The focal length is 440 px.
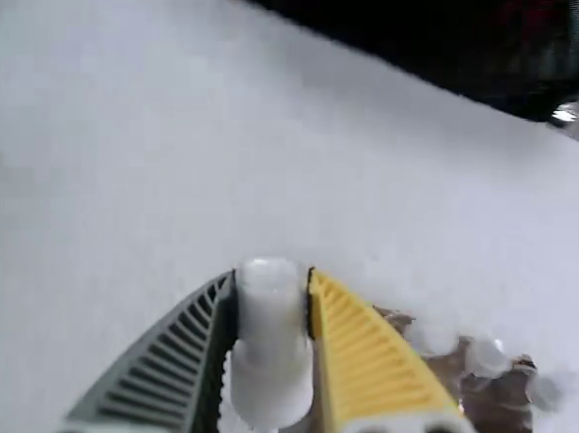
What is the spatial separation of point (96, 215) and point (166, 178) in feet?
0.222

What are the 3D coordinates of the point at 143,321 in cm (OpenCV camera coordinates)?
(-11.7, 8.4, 35.4)

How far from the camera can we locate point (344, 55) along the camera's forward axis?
0.508m

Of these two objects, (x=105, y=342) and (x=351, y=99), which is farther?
(x=351, y=99)

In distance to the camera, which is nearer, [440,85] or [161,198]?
[161,198]

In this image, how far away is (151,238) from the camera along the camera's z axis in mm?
381

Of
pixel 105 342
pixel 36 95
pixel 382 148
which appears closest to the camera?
pixel 105 342

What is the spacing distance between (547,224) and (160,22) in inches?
18.31

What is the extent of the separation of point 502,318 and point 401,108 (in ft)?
0.799

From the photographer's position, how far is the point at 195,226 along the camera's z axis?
0.394 metres

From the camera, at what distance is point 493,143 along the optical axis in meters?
0.511

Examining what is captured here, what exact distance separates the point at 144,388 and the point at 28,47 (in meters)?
0.438

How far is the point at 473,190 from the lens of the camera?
0.480m

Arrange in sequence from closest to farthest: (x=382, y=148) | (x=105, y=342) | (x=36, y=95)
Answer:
(x=105, y=342) < (x=36, y=95) < (x=382, y=148)

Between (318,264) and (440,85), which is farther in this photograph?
(440,85)

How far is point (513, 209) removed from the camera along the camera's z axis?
483 millimetres

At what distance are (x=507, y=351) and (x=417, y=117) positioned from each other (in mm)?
259

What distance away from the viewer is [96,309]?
350 millimetres

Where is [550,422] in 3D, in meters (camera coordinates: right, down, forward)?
(0.233, 0.184, 0.397)

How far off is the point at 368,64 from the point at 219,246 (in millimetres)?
280

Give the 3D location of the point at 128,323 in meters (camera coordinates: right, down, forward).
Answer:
(-0.128, 0.085, 0.351)

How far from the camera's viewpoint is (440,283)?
0.429 m

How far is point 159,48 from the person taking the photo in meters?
0.450
